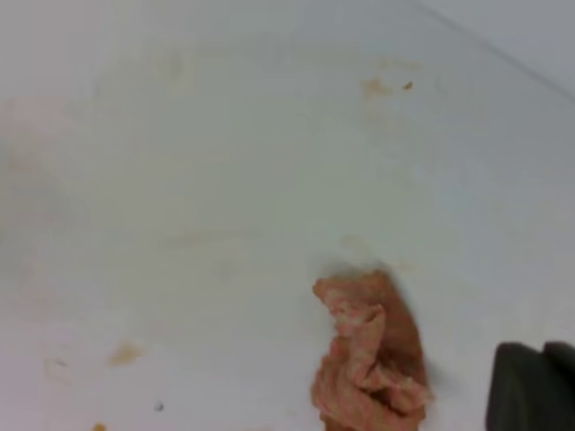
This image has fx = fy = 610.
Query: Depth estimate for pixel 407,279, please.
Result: about 48.0 centimetres
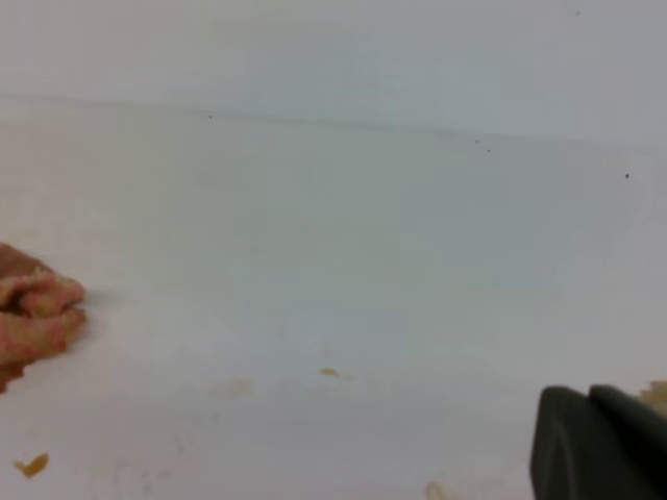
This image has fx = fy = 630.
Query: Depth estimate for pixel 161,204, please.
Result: about 46.1 centimetres
